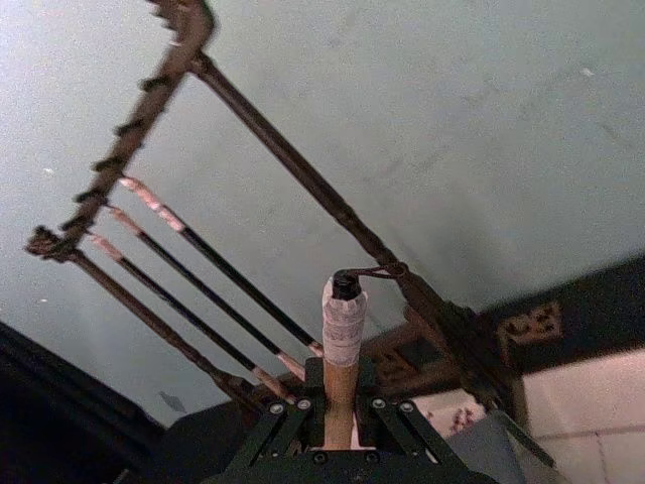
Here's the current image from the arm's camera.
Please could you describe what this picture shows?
A black gripper holds a light wooden rod with a whitish wrapped end and a cord loop, near a dark carved wooden rack from which several slender brush-like sticks hang against a pale wall.
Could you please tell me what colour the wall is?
Pale blue-green
Is the brush seen at 343,342 or pixel 19,385 the nearer one?
The brush seen at 343,342.
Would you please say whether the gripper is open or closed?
Closed around a wooden handle
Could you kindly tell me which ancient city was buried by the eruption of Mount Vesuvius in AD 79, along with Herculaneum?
Pompeii
